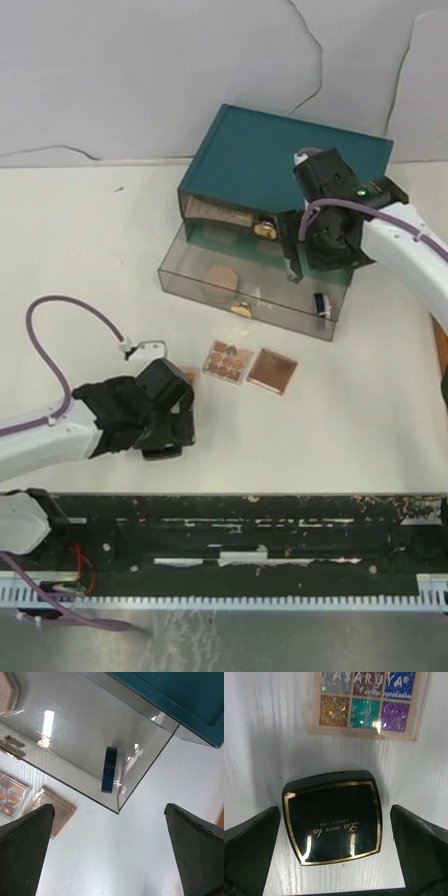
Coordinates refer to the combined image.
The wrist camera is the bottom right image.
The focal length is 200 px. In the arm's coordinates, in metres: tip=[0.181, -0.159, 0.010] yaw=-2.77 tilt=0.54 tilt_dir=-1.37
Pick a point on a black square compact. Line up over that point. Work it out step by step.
Black square compact: pixel (332, 819)
Going straight down, the gripper lands at: (334, 809)
Error right in the picture ~ -0.002 m
Error up in the picture ~ 0.000 m
Picture right, in the arm's axes = (cos(yaw), sin(yaw)) = (cos(-2.77), sin(-2.77)) = (-0.932, -0.363)
Picture up, in the arm's axes = (-sin(yaw), cos(yaw)) = (0.363, -0.932)
Move = error right * picture right + error up * picture up = -0.002 * (-0.932, -0.363) + 0.000 * (0.363, -0.932) = (0.002, 0.001) m
Goal = tip + move = (0.181, -0.159) + (0.002, 0.001) = (0.183, -0.158) m
Distance to move = sqrt(0.002**2 + 0.001**2) = 0.002 m
Lined up to begin with (within 0.02 m)? 0.002 < 0.02, so yes
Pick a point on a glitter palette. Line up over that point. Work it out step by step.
Glitter palette: pixel (367, 704)
Going straight down, the gripper lands at: (334, 809)
Error right in the picture ~ 0.021 m
Error up in the picture ~ 0.072 m
Picture right, in the arm's axes = (cos(yaw), sin(yaw)) = (cos(-2.77), sin(-2.77)) = (-0.932, -0.363)
Picture up, in the arm's axes = (-sin(yaw), cos(yaw)) = (0.363, -0.932)
Move = error right * picture right + error up * picture up = 0.021 * (-0.932, -0.363) + 0.072 * (0.363, -0.932) = (0.007, -0.075) m
Goal = tip + move = (0.181, -0.159) + (0.007, -0.075) = (0.188, -0.234) m
Distance to move = sqrt(0.007**2 + (-0.075)**2) = 0.075 m
Lined up to begin with (within 0.02 m)? 0.075 >= 0.02, so no
